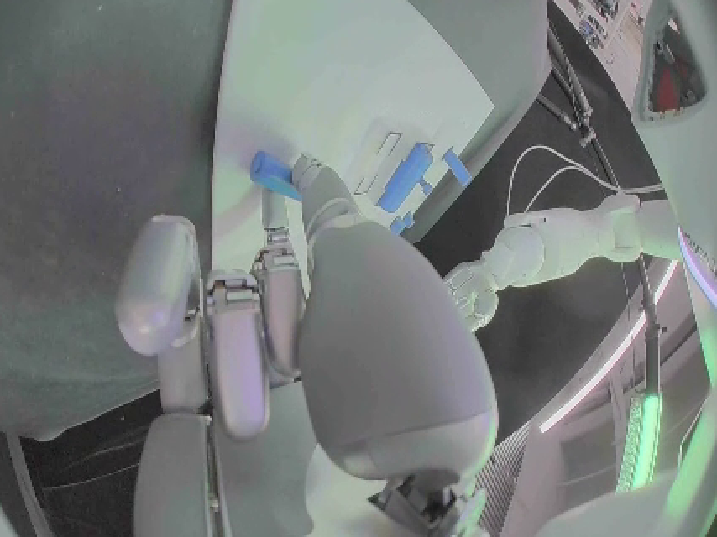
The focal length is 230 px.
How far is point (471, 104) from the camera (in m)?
0.23
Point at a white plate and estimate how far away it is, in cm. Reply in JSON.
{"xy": [338, 29], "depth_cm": 8.7}
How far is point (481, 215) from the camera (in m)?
0.69
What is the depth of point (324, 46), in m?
0.09
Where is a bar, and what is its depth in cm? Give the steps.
Pixel: (405, 175)
Opposite edges: (383, 209), (430, 146)
Apparent size = sqrt((430 - 383)^2 + (209 - 146)^2) = 79 px
True size: about 6.5 cm
Distance from the camera = focal length * true size / apparent size = 230 * 6.5 / 79 = 18.9 cm
